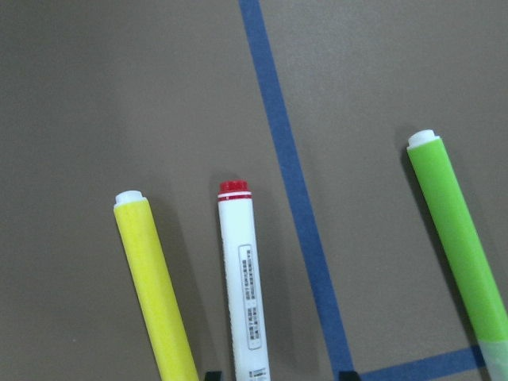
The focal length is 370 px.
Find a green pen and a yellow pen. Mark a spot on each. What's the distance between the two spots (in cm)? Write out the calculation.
Green pen: pixel (427, 154), depth ≈ 16.5 cm
Yellow pen: pixel (132, 213), depth ≈ 16.3 cm
Difference in the image plane ≈ 13.4 cm
Depth difference = 16.5 - 16.3 = 0.2 cm
Straight-line distance = √(difference in the image plane² + depth difference²) = √(13.4² + 0.2²) = 13.4 cm
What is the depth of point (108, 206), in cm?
17.7
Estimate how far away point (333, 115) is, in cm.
18.0
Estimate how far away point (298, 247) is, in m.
0.175
